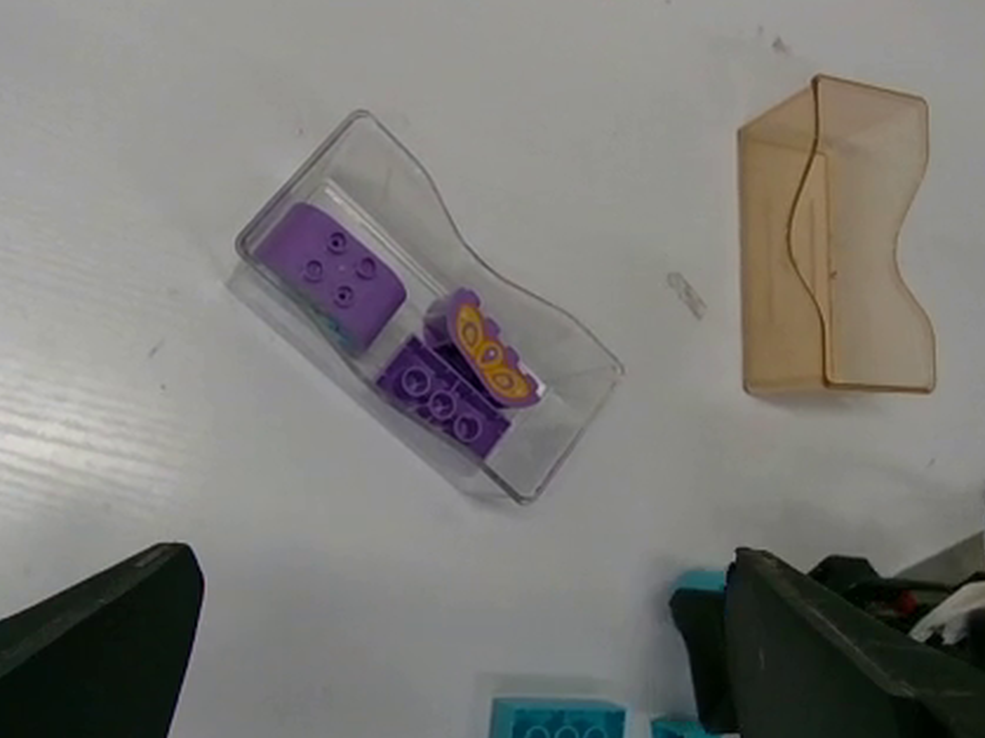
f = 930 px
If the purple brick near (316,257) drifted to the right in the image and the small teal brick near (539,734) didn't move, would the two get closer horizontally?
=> Yes.
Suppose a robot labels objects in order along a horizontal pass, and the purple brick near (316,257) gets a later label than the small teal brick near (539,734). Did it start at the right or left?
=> Right.
